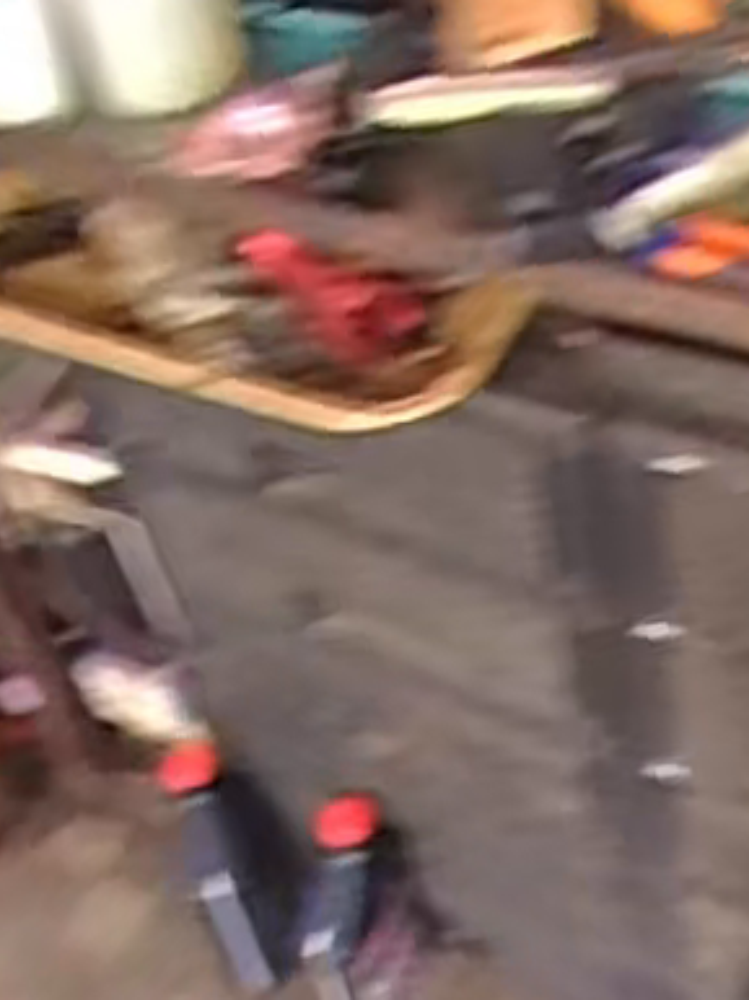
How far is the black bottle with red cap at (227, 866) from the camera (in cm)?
145.4
